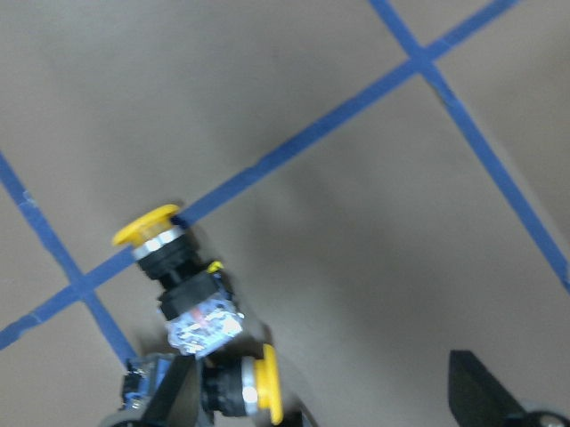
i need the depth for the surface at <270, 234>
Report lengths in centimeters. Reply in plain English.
Seen from the camera, the surface at <270, 234> lies at a depth of 24.3 cm.
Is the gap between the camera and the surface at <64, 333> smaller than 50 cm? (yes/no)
yes
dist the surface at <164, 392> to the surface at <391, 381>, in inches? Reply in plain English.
The surface at <164, 392> and the surface at <391, 381> are 6.4 in apart.
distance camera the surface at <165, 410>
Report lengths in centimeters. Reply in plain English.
In camera coordinates, the surface at <165, 410> has a depth of 11.1 cm.
